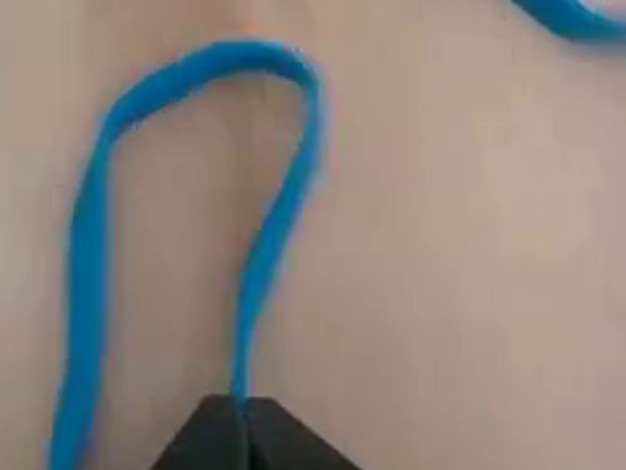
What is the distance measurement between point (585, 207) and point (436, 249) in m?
0.025

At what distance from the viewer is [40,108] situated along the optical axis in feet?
0.378

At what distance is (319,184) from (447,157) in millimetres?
20

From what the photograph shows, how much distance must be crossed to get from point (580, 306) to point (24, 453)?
0.270 ft

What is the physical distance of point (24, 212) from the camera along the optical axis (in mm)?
112

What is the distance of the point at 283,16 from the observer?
5.04 inches

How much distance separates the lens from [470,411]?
0.123 m

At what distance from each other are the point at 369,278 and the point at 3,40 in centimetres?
6.2

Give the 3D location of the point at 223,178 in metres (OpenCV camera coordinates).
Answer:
(-0.013, -0.008, 0.120)

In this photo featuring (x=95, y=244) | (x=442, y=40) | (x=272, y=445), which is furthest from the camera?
(x=442, y=40)

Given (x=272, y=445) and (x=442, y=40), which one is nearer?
(x=272, y=445)

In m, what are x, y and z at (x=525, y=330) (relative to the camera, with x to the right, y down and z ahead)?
(0.030, 0.014, 0.128)

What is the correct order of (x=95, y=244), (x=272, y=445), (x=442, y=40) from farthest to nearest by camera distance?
1. (x=442, y=40)
2. (x=95, y=244)
3. (x=272, y=445)

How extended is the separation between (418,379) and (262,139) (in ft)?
0.133

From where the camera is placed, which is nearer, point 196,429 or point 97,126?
point 196,429

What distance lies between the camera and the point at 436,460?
0.120 meters

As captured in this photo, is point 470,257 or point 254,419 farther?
point 470,257

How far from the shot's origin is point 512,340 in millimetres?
127

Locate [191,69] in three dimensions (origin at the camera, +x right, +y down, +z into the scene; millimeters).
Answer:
(-18, -24, 123)

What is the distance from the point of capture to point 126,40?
121 millimetres

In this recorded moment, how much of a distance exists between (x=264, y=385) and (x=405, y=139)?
42 mm

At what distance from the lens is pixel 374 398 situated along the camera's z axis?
120 mm

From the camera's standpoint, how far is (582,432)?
127mm
